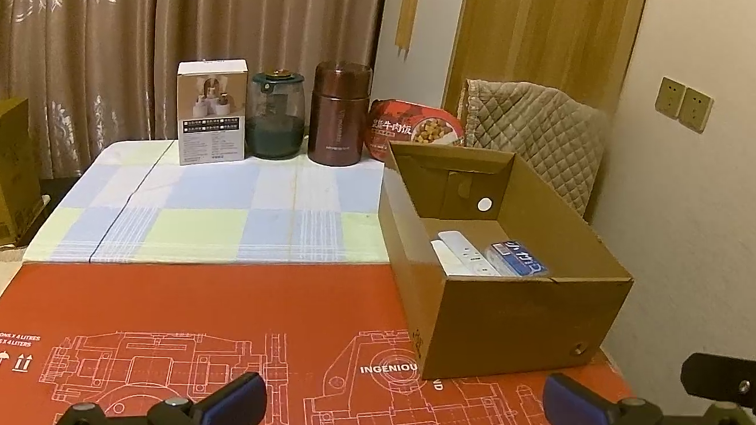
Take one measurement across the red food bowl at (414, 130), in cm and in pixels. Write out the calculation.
Real span ~ 19.3 cm
Edge pixels: (367, 128), (461, 139)
Span in pixels = sqrt((461 - 367)**2 + (139 - 128)**2) = 95 px
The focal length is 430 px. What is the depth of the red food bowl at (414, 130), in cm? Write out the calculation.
Depth = focal length * real span / span in pixels = 430 * 19.3 / 95 = 87.4 cm
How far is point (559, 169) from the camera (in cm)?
101.4
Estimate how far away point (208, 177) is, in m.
0.700
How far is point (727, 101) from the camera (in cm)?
68.6
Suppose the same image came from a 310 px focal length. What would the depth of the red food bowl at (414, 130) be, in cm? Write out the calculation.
Depth = focal length * real span / span in pixels = 310 * 19.3 / 95 = 63.0 cm
